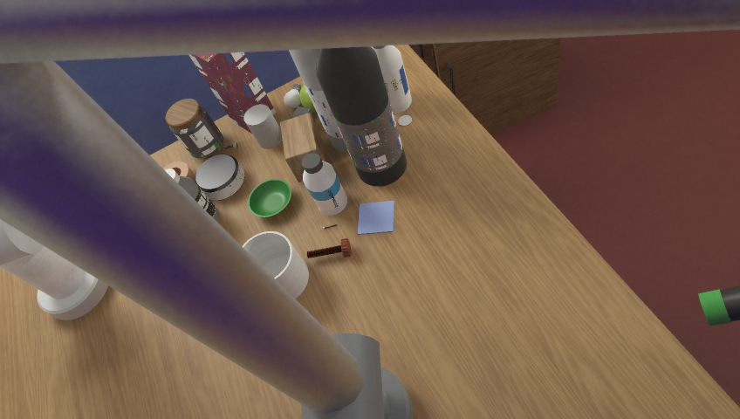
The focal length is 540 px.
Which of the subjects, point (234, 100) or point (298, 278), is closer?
point (298, 278)

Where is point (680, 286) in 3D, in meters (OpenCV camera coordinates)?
(0.938, 0.233, 1.635)

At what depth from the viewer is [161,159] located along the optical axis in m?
1.078

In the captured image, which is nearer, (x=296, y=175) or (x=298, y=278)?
(x=298, y=278)

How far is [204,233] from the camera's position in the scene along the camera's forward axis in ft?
1.061

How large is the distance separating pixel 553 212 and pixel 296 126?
1.476 feet

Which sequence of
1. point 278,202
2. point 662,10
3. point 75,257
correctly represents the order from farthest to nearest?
1. point 278,202
2. point 75,257
3. point 662,10

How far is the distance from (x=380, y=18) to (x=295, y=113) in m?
0.812

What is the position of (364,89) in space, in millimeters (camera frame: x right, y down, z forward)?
(-8, -163, 737)

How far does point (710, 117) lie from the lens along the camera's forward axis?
6.331ft

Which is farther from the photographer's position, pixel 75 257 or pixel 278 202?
pixel 278 202

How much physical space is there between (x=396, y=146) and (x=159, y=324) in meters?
0.475

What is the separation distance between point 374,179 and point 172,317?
0.585m

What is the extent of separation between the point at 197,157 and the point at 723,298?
877 millimetres

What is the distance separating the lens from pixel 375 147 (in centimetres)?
83.2

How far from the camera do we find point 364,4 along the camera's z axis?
0.661ft

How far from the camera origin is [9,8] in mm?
172

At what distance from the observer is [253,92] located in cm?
100.7

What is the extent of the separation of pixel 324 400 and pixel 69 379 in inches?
21.57

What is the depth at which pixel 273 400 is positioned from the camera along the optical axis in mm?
754

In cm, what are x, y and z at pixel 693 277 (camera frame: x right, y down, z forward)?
(98.1, 20.5, 164.1)

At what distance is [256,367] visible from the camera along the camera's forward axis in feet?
1.396

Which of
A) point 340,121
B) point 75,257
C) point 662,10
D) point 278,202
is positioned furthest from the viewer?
point 278,202
